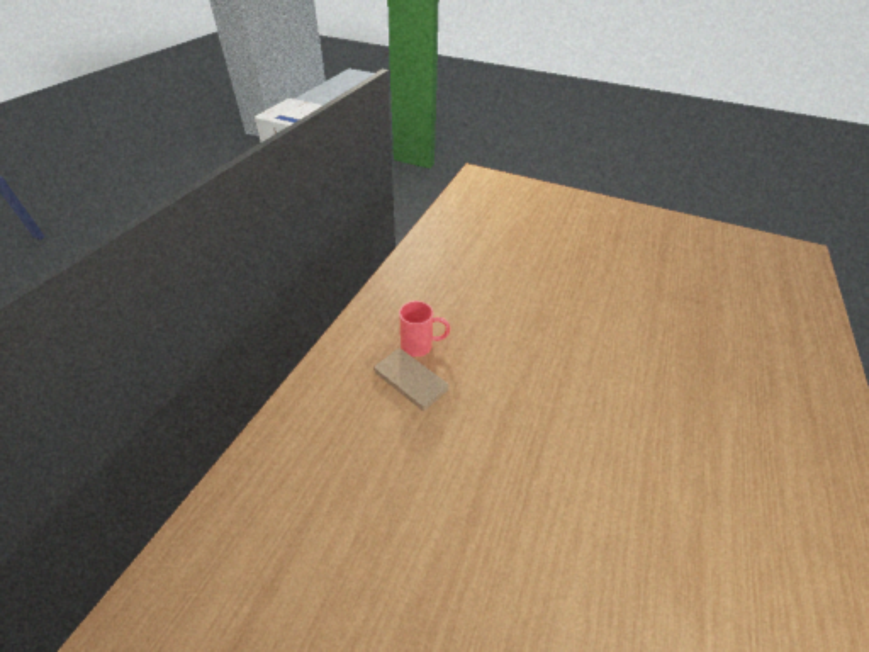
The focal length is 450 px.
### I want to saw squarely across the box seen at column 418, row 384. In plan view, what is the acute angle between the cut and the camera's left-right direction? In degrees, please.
49

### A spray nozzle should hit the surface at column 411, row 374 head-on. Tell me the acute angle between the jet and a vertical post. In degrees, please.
0

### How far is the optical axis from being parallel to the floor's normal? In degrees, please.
44

